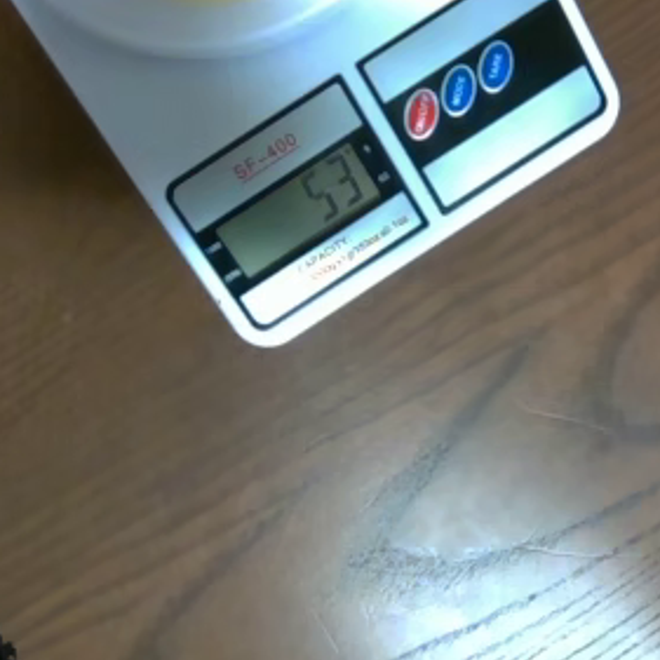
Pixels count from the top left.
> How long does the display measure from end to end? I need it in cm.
5.0 centimetres
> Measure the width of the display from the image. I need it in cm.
2.0 centimetres
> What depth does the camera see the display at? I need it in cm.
24.8 centimetres
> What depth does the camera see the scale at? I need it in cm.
24.2 centimetres
